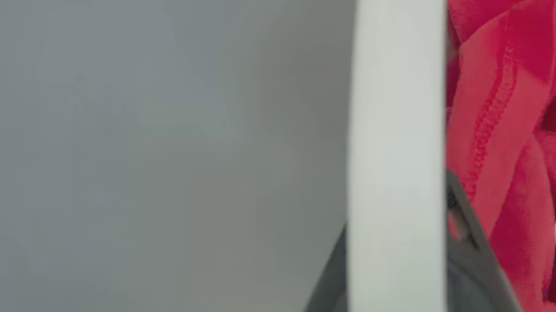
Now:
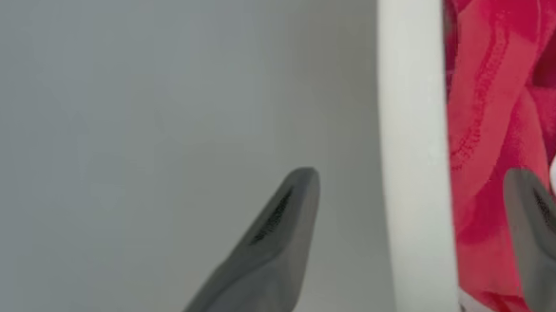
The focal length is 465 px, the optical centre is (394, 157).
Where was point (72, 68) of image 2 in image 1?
[12, 79]
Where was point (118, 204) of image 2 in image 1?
[56, 237]
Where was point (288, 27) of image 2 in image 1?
[262, 44]
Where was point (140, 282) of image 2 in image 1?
out of view
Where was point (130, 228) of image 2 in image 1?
[69, 264]
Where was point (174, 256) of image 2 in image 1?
[118, 299]
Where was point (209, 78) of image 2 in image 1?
[169, 98]
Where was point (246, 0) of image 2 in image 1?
[216, 12]
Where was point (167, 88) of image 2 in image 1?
[120, 107]
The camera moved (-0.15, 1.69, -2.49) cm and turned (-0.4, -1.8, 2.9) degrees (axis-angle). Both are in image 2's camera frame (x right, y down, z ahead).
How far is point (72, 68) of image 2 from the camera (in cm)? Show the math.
Match in image 1: (12, 79)
Lens distortion: too large to triangulate
Estimated depth ≈ 22.4 cm
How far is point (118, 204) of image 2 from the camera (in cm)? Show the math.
Match in image 1: (56, 237)
Lens distortion: too large to triangulate
Estimated depth ≈ 22.3 cm
